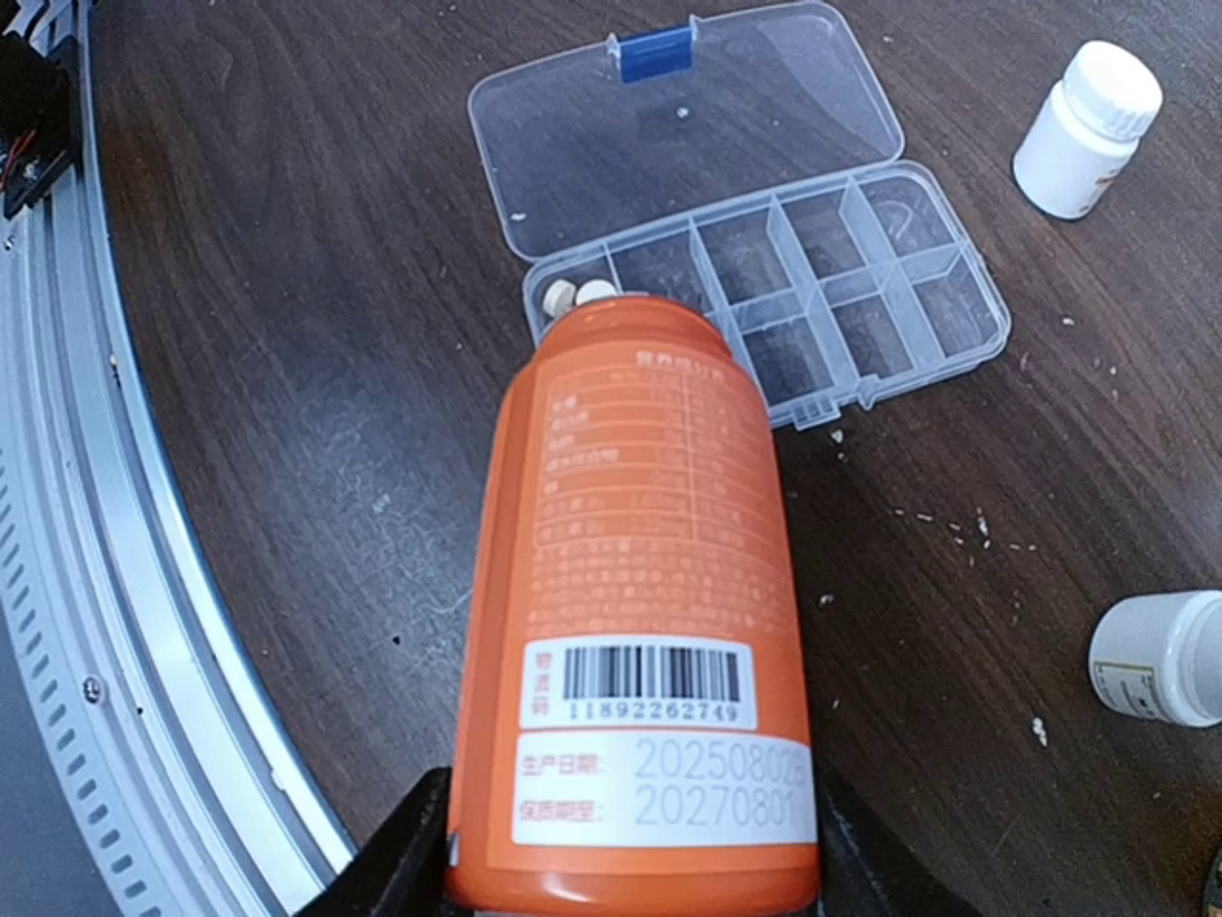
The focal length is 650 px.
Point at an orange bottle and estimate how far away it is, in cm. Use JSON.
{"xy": [634, 778], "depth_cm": 6.3}
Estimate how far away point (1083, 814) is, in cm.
13.4
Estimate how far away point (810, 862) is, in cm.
6.6
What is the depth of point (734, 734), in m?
0.068
